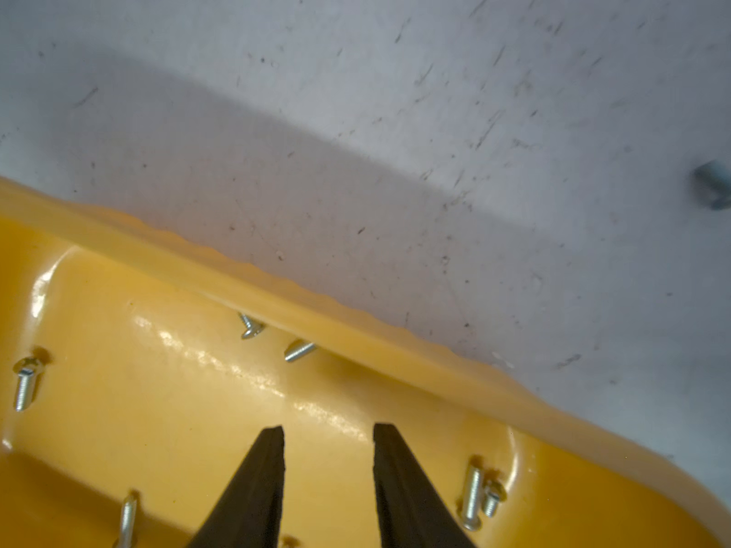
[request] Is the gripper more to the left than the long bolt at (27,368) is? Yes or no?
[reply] no
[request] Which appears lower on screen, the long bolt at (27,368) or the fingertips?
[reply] the fingertips
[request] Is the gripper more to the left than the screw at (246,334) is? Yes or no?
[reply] no
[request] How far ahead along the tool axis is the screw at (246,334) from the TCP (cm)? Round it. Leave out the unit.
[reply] 4
